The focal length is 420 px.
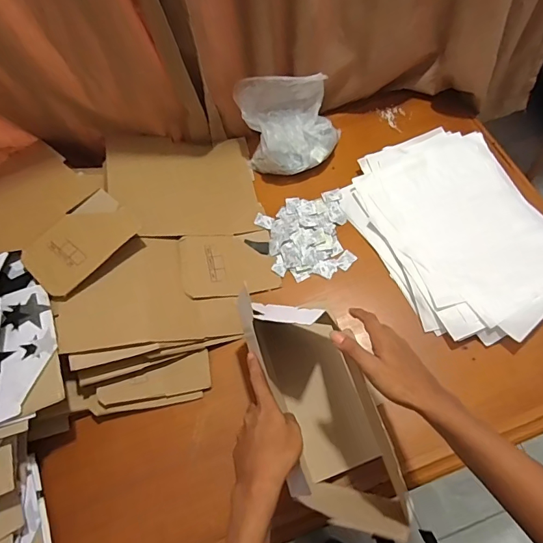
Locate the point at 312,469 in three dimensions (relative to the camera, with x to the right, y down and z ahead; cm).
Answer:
(6.3, 30.1, 65.5)

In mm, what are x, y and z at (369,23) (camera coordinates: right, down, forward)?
(194, -491, 803)

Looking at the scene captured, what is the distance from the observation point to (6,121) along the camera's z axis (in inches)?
34.13

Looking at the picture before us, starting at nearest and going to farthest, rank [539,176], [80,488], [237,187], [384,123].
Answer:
[80,488], [237,187], [384,123], [539,176]

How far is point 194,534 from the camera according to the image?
0.70 meters

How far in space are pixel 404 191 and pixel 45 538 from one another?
2.858 ft

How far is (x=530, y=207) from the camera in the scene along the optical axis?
0.82 meters

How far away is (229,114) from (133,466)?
728 millimetres

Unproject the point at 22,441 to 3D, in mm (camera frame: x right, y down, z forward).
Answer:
(-407, 277, 714)

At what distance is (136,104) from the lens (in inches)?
32.71

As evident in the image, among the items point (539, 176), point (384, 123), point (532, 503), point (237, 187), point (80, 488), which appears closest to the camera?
point (532, 503)

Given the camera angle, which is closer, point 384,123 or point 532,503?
point 532,503

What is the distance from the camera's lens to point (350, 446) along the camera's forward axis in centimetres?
67.9

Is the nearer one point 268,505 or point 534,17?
point 268,505

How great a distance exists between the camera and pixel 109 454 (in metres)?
0.73

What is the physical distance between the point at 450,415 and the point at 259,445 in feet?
0.68

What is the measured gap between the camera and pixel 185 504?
2.311 ft

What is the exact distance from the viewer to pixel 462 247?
0.79 meters

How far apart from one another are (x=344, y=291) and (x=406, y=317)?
4.90 inches

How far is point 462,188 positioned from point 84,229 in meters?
0.74

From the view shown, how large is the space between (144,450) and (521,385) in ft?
2.12

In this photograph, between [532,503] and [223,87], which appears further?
[223,87]

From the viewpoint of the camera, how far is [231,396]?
30.05 inches
